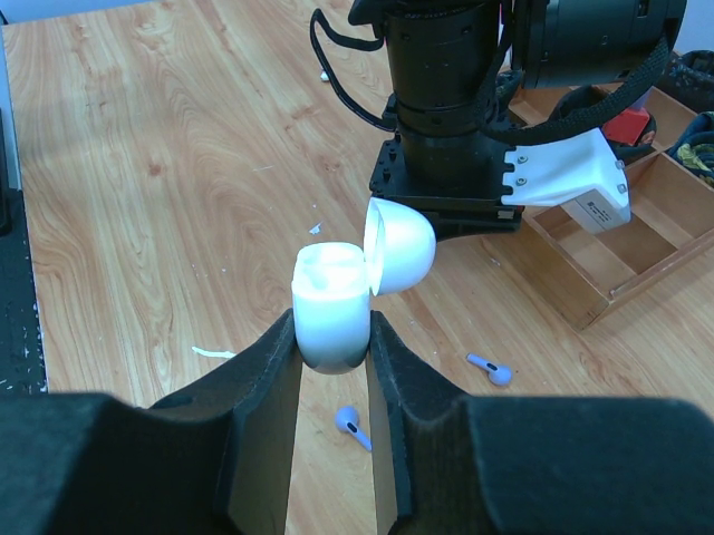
**how far away is the open case at 330,312 from the camera in this shot**
107 millimeters.

**closest to cam between the spot at pixel 39,60 and the spot at pixel 556,223?**
The spot at pixel 556,223.

**I need to know: is the spot at pixel 349,156 over 200 millimeters from the camera? True or false?**
True.

